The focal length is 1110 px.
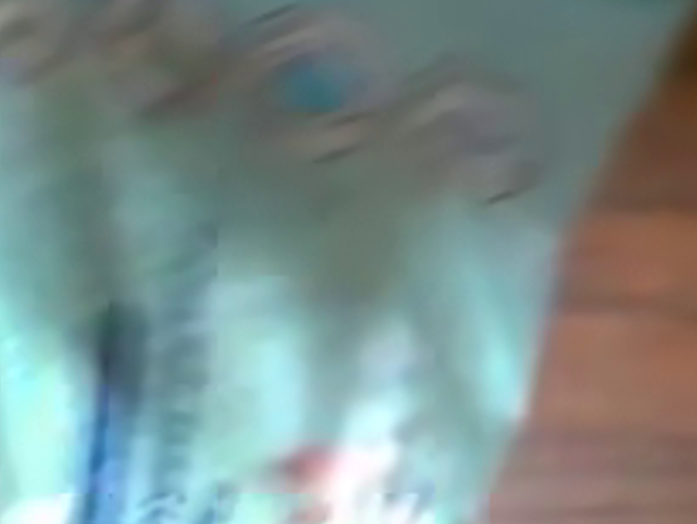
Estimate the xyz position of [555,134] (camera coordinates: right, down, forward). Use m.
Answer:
(0.026, -0.016, 0.137)

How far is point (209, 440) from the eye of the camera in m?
0.146

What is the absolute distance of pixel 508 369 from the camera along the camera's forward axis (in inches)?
5.78

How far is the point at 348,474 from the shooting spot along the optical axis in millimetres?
149

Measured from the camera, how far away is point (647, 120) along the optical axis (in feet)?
0.449

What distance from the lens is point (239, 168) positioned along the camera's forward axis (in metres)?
0.140

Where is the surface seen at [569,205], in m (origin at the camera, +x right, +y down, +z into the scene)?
(0.029, -0.007, 0.140)

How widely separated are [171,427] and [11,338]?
0.023 m

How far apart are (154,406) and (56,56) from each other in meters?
0.046

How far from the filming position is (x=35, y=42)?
5.32 inches

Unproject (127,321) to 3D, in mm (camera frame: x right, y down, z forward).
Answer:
(-28, 7, 143)

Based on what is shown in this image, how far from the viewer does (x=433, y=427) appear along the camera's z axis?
14.8 cm

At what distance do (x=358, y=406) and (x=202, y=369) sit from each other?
0.021 metres

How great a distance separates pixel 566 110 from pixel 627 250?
0.066 feet

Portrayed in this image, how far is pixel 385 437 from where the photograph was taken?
0.148m

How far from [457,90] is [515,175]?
1.3 cm

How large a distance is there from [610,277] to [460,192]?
0.074 ft

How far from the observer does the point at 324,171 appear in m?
0.140
